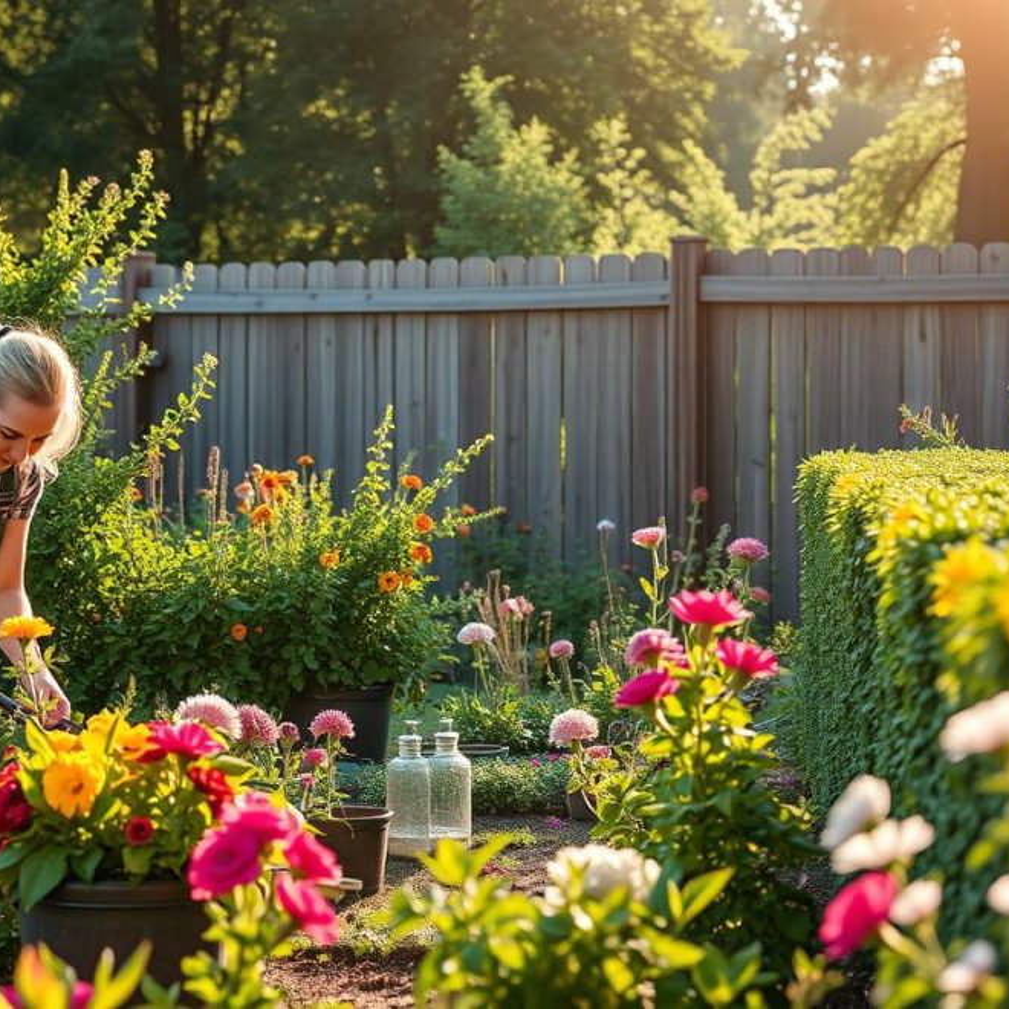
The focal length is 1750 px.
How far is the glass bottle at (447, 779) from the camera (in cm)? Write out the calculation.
Endpoints: (448, 719), (452, 839)
Real size ≈ 30.9 cm
Size in pixels = sqrt((452 - 448)^2 + (839 - 719)^2) = 120 px
Distance = focal length * real size / size in pixels = 1750 * 30.9 / 120 = 450.6 cm
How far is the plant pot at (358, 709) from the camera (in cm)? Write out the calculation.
Endpoints: (288, 717), (390, 717)
Real size ≈ 34.3 cm
Size in pixels = 390 - 288 = 102 px
Distance = focal length * real size / size in pixels = 1750 * 34.3 / 102 = 588.5 cm
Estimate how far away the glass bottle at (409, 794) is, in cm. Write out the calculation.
Endpoints: (407, 732), (410, 858)
Real size ≈ 32.5 cm
Size in pixels = sqrt((410 - 407)^2 + (858 - 732)^2) = 126 px
Distance = focal length * real size / size in pixels = 1750 * 32.5 / 126 = 451.4 cm
